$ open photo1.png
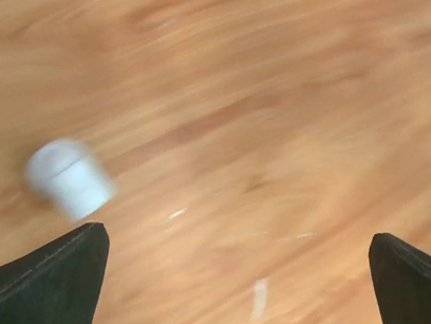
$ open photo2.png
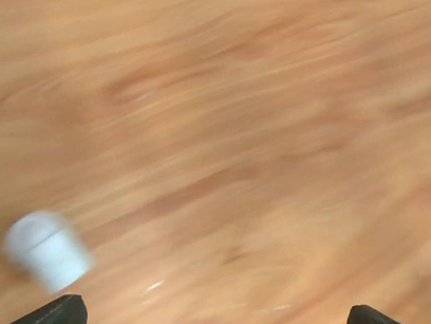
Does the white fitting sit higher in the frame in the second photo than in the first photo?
No.
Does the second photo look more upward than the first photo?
Yes.
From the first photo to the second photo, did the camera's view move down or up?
Up.
